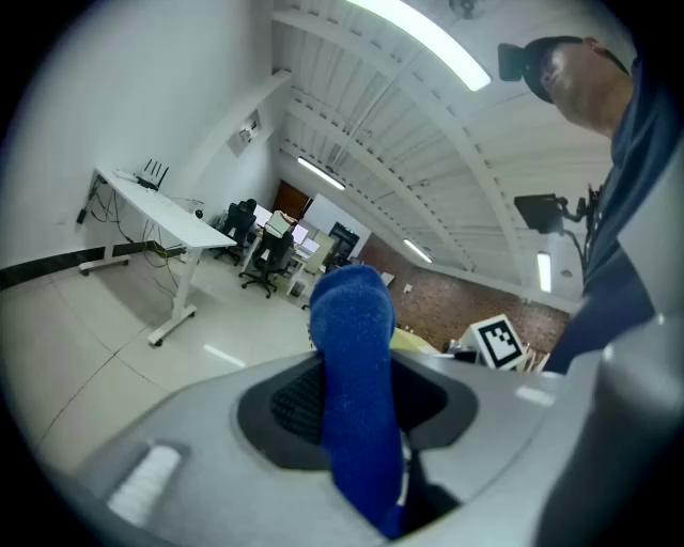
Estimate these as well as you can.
**Question:** distance from camera to the point at (401,323)? (in m)
**Answer:** The depth is 4.88 metres.

**Question:** distance from camera to the point at (248,171)? (in m)
**Answer:** The depth is 2.55 metres.

**Question:** distance from camera to the point at (301,305)? (in m)
**Answer:** The depth is 2.85 metres.

**Question:** distance from camera to the point at (282,217)? (in m)
**Answer:** The depth is 2.04 metres.

**Question:** distance from camera to the point at (428,285)? (in m)
**Answer:** The depth is 4.85 metres.

**Question:** distance from camera to the point at (286,303)? (in m)
**Answer:** The depth is 2.51 metres.

**Question:** Distance of the point at (231,197) from the lens? (in m)
**Answer:** 2.52 metres from the camera.

